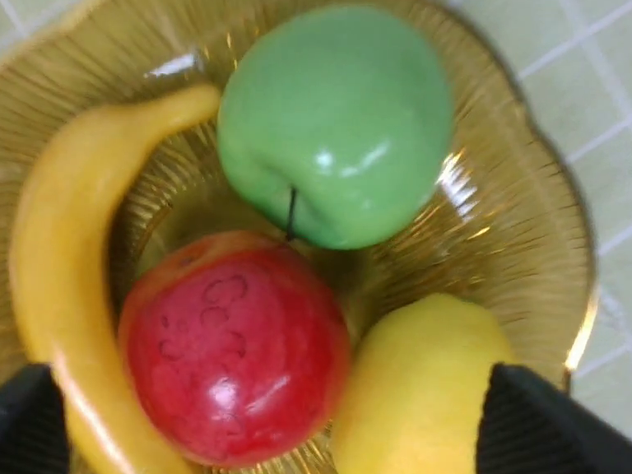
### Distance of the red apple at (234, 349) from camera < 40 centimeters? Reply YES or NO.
YES

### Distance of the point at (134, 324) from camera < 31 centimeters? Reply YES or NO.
YES

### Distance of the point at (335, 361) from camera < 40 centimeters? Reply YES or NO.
YES

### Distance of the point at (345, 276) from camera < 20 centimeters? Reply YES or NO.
NO

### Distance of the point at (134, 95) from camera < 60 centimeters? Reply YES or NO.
YES

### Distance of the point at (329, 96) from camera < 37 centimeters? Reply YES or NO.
YES

